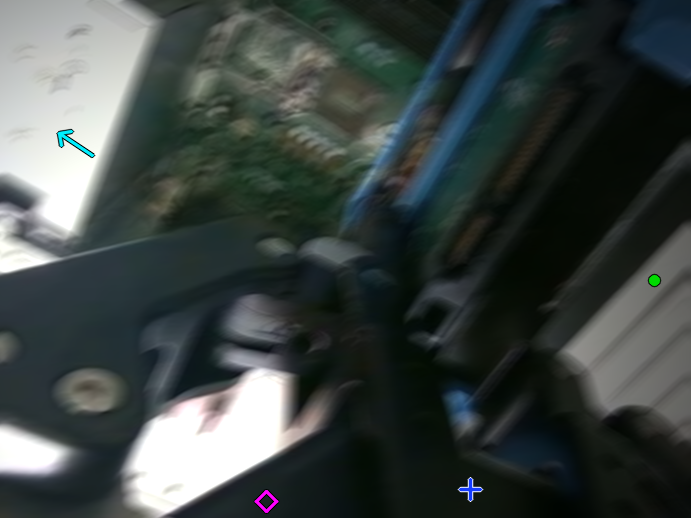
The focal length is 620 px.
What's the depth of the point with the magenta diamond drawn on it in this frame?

Maybe 2.7 inches.

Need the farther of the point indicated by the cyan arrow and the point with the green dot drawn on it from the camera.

The point with the green dot drawn on it is farther.

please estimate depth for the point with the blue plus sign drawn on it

Its depth is about 2.8 inches.

